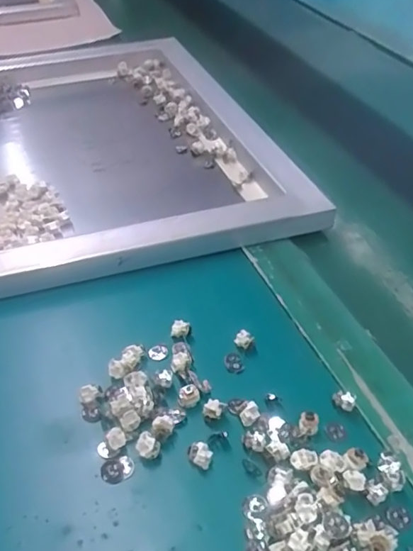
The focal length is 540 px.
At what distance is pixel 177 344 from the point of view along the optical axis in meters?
0.425

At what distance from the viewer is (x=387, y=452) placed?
1.180 ft

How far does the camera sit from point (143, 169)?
2.111ft

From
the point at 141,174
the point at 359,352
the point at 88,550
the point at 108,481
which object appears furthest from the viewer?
the point at 141,174

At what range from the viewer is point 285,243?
0.537m

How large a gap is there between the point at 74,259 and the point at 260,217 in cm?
18.3

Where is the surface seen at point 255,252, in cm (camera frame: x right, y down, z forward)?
(4.6, -2.1, 52.4)

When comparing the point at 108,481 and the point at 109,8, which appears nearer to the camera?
the point at 108,481

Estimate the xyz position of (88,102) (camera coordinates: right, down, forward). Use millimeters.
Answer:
(-175, -254, 816)

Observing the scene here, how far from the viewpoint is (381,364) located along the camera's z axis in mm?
419

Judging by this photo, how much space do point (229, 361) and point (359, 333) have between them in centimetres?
11.0

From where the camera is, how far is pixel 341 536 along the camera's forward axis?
0.997 ft

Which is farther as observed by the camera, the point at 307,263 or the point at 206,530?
the point at 307,263

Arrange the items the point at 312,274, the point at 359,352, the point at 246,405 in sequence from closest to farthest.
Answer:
the point at 246,405 → the point at 359,352 → the point at 312,274

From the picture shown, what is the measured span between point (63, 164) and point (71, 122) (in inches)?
5.09

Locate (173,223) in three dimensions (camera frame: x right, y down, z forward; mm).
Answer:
(-32, -48, 512)

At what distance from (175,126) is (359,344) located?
0.403m

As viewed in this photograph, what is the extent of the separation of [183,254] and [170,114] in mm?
295

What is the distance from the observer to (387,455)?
357 millimetres

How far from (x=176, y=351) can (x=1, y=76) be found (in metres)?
0.593

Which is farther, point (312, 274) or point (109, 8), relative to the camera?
point (109, 8)

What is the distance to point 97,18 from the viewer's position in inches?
42.39

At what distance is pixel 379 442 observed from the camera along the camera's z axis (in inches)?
14.42
